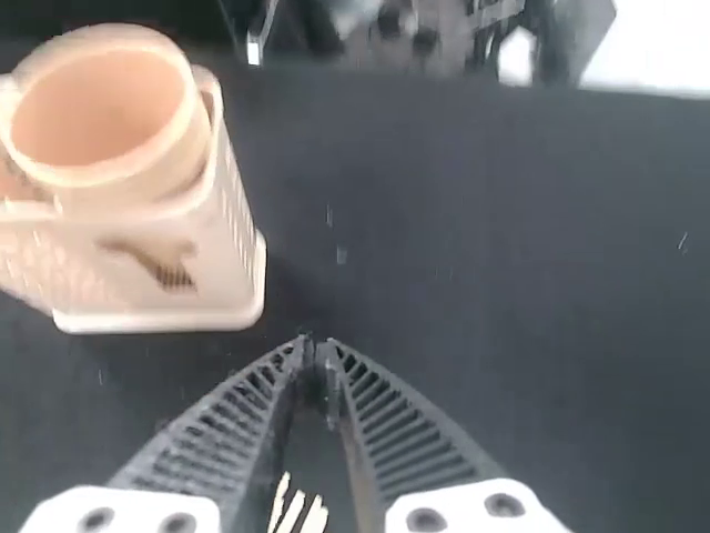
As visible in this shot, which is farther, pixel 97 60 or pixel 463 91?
pixel 463 91

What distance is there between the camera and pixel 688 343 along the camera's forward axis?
322 millimetres

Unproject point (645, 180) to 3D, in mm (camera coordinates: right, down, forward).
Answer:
(213, -57, 364)

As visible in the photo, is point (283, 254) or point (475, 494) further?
point (283, 254)

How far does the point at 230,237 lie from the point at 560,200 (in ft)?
0.783

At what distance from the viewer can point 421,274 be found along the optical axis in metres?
0.340

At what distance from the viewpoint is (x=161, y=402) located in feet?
1.019

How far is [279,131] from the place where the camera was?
0.382 meters

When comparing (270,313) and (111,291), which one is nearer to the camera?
(111,291)

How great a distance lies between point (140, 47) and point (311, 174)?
173 millimetres

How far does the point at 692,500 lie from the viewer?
29.1 cm

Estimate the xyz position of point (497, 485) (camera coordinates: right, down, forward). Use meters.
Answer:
(0.023, 0.035, 0.078)

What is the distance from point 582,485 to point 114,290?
0.957ft

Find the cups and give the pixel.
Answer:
(105, 110)

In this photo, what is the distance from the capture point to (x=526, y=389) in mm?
314

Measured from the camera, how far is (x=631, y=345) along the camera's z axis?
0.322 meters

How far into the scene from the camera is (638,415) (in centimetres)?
30.8

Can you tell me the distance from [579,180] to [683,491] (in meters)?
0.208
